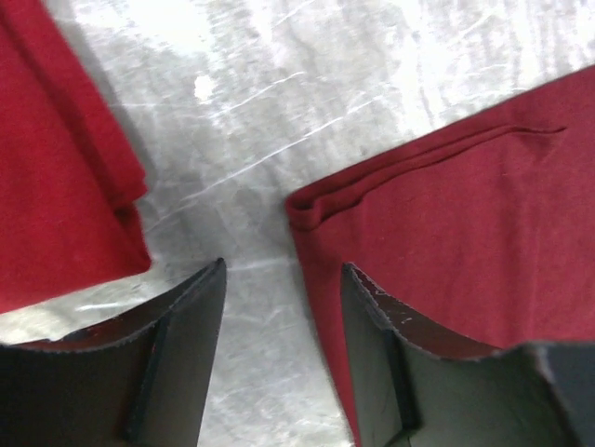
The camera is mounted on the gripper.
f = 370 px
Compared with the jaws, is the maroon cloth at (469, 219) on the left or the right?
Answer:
Right
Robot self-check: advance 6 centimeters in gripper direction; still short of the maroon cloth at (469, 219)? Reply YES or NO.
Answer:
NO
